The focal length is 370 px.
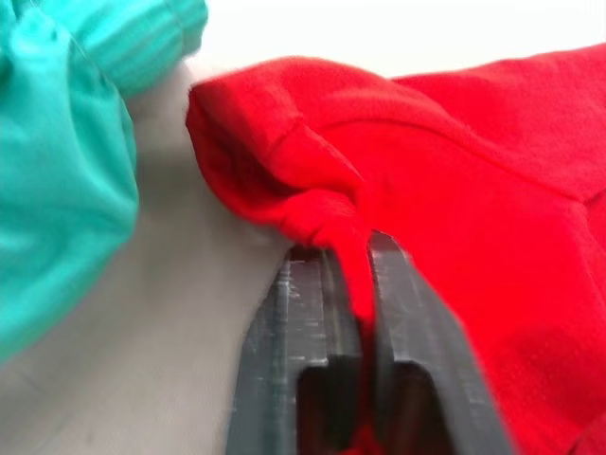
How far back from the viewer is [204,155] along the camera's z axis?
92 mm

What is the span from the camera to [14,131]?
0.198 ft

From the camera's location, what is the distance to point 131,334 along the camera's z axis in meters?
0.08

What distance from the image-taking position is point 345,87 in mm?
99

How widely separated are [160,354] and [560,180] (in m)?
0.13

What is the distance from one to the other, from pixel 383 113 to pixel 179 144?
5.7 cm

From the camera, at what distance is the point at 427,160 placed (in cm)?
10.9

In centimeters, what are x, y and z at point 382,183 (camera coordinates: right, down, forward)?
(2.2, -1.2, 10.5)

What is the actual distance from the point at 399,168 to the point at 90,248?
0.262ft

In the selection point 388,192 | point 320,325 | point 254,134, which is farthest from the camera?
point 388,192

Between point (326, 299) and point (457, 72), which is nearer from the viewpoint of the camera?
point (326, 299)

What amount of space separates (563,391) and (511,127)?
0.08 meters

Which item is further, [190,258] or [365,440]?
[190,258]

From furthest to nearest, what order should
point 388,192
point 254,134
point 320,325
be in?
1. point 388,192
2. point 254,134
3. point 320,325

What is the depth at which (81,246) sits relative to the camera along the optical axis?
7.1 centimetres

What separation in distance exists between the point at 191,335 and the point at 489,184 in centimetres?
9.5

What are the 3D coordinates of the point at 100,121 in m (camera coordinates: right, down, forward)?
(-0.040, -0.020, 0.072)

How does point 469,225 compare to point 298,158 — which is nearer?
point 298,158

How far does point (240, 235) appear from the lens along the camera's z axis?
0.314ft

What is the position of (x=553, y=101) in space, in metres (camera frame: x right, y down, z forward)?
(0.091, -0.045, 0.135)

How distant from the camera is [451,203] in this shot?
0.11 m

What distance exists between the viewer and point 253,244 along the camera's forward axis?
95mm

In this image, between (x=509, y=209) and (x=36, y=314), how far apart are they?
121 millimetres
